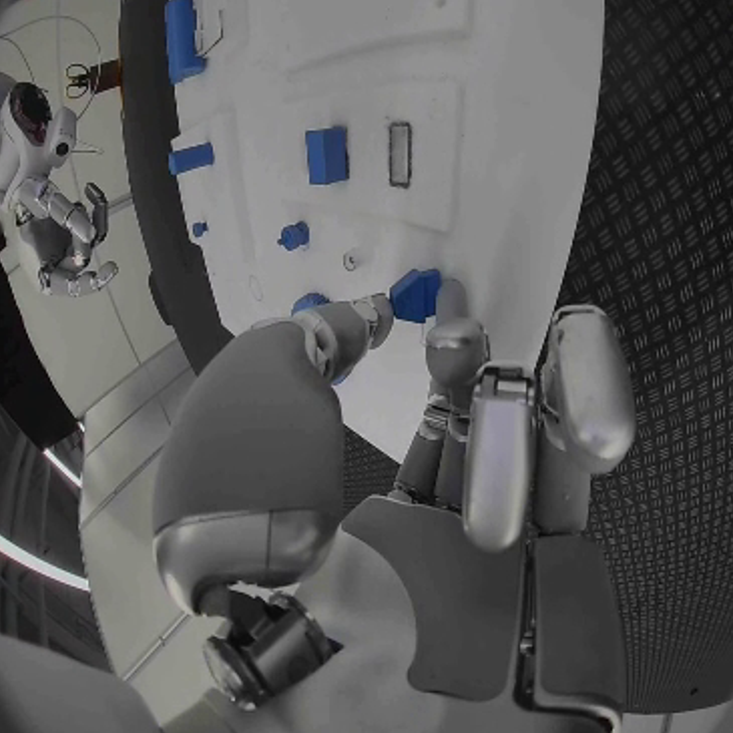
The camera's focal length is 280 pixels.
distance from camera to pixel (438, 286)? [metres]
The camera is 0.121 m from pixel (438, 286).
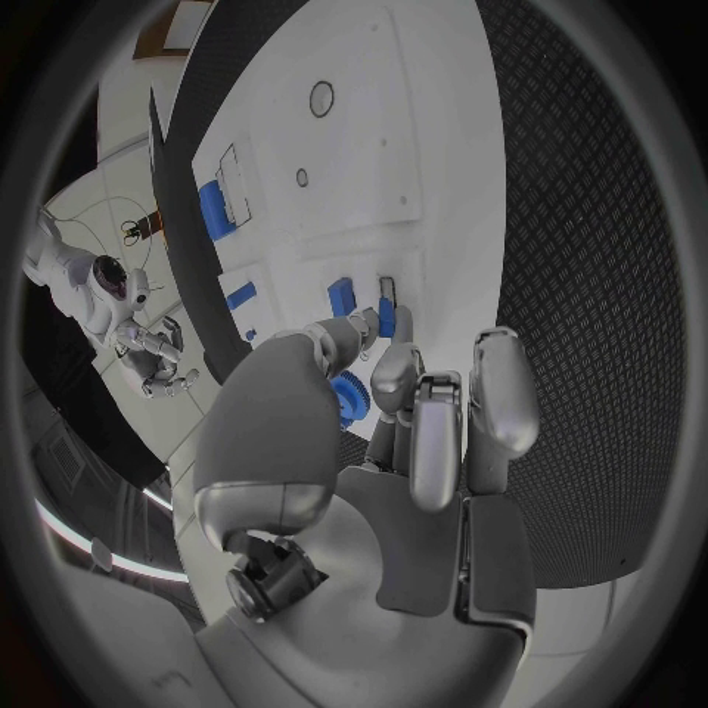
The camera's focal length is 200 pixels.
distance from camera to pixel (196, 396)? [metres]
The camera is 1.630 m from pixel (196, 396).
